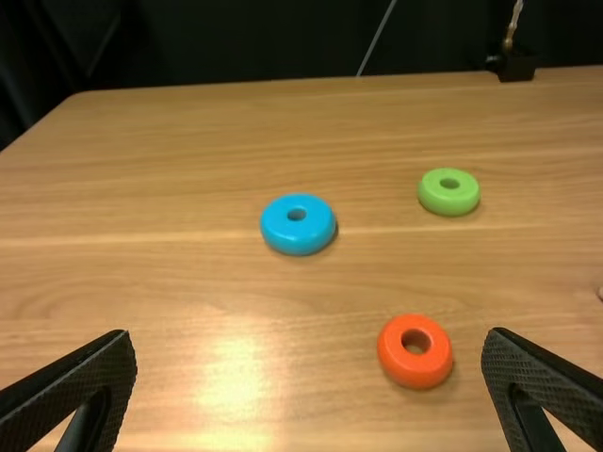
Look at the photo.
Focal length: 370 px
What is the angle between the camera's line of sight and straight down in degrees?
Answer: 48 deg
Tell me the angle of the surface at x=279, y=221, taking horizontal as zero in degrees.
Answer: 1 deg
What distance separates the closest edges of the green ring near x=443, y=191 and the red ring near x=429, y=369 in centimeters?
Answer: 11.9 cm
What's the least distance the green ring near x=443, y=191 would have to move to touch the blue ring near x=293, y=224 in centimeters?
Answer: 8.2 cm
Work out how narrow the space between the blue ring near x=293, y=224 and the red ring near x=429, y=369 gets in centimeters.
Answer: 8.6 cm
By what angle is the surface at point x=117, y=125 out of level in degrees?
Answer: 0 deg
